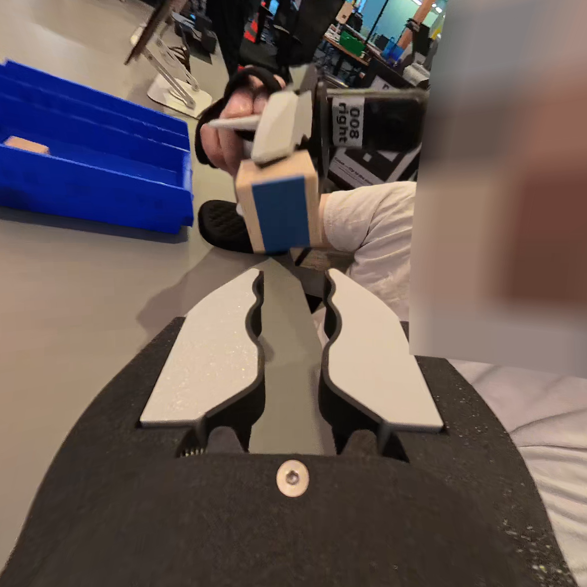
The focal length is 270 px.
depth of the spot at pixel (79,16) relative to the spot at pixel (290,201), how much more
I need it in centimeters. 73.7
What's the camera's distance to the spot at pixel (346,69) in centimeters? 450.4
Next: depth of the spot at pixel (386,69) minus depth of the spot at pixel (416,376). I need it in centimeters. 56.3
How far into the scene is the spot at pixel (44,121), counting from the camera in centimeters? 44.9
What is the depth value of the spot at pixel (379,22) in centimeters? 453.9
